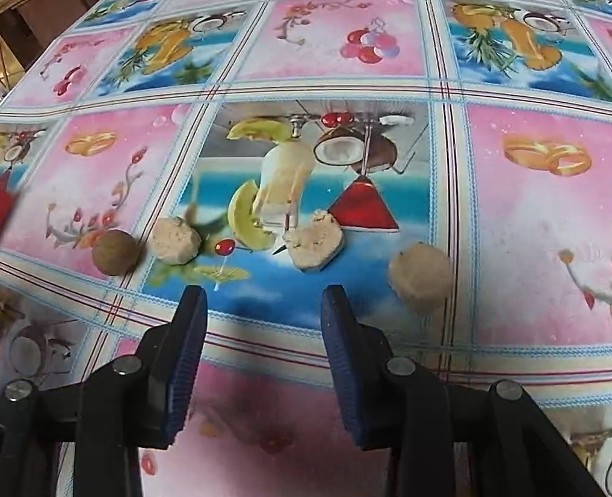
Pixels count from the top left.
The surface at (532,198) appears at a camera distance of 14.7 cm.
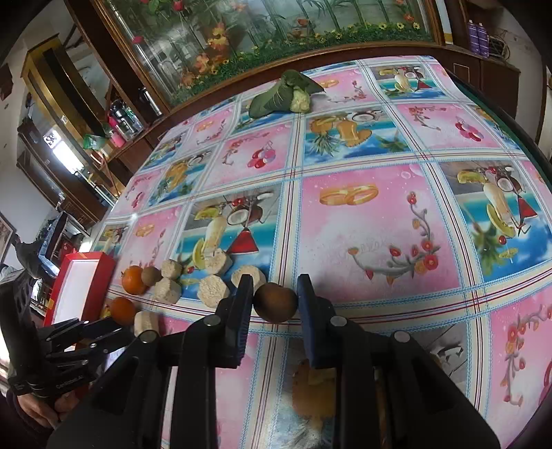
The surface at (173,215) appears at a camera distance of 27.2 cm.
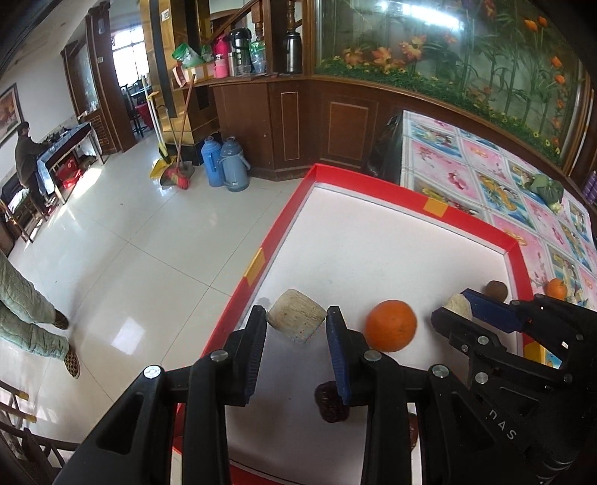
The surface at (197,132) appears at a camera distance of 161.2 cm.
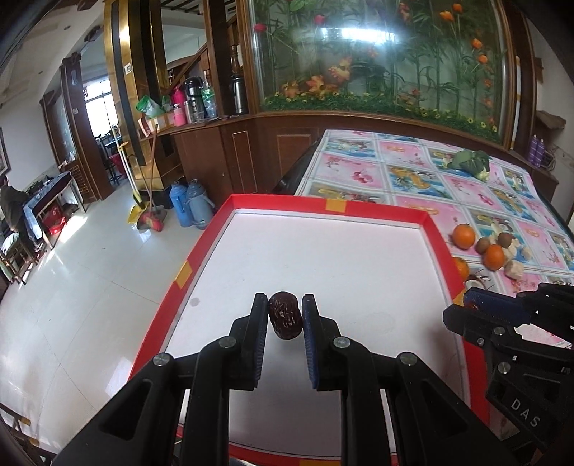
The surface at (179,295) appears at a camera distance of 18.0 cm.
